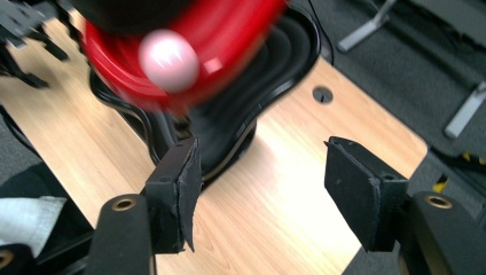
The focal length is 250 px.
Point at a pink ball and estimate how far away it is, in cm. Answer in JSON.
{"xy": [167, 55], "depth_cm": 13.7}
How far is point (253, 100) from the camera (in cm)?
35.2
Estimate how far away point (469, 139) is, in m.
1.338
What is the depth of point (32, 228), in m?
0.434
